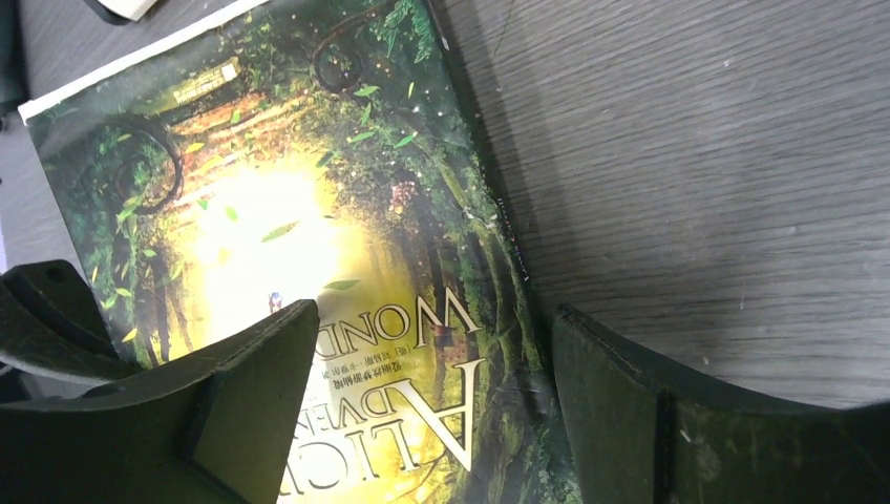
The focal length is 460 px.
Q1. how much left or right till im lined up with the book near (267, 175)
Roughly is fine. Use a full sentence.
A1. The left/right gap between the gripper fingers and the book near (267, 175) measures 5 cm left.

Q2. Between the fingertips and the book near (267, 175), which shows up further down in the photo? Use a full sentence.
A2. The fingertips are further down in the photo.

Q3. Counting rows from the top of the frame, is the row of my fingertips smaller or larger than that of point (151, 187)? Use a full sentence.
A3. The row number is larger for the fingertips.

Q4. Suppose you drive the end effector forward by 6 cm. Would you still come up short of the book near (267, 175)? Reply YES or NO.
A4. NO

